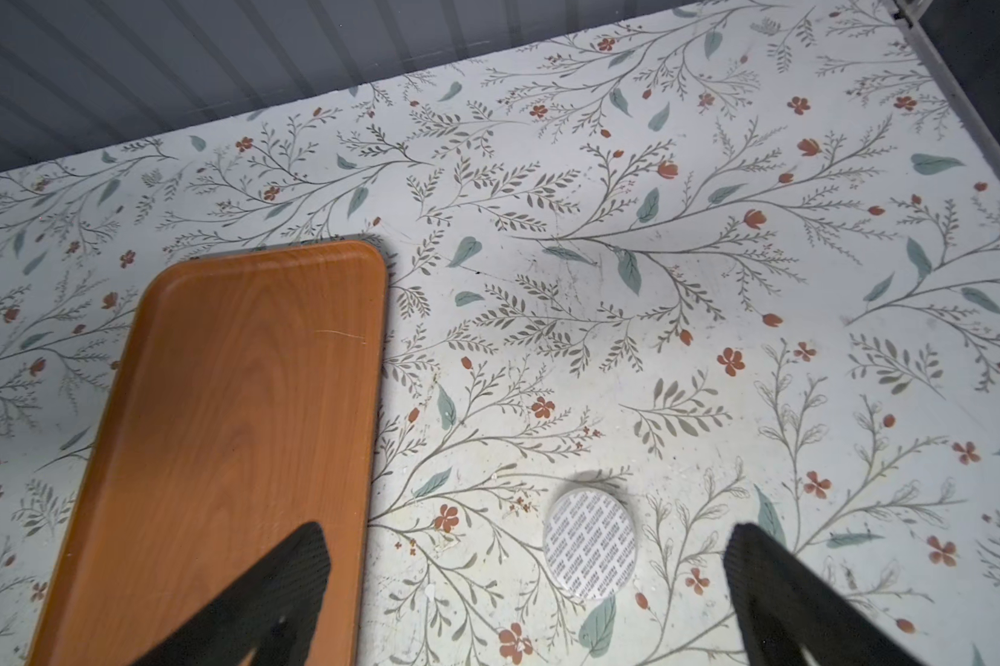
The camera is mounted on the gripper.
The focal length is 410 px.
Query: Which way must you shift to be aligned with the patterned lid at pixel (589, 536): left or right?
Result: The patterned lid at pixel (589, 536)? right.
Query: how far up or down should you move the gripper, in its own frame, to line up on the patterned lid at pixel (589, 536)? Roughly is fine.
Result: It's 12 cm down in the gripper's frame.
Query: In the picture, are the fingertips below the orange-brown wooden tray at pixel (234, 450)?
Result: Yes.
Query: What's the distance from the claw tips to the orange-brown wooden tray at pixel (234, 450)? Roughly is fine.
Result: 29 cm, roughly.
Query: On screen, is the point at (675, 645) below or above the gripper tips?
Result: The point at (675, 645) appears below the gripper tips in the picture.
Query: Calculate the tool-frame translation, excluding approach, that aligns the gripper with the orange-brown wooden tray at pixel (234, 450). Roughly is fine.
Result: Shift 22 cm left and 12 cm down.
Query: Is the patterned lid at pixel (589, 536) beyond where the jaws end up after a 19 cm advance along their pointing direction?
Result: no
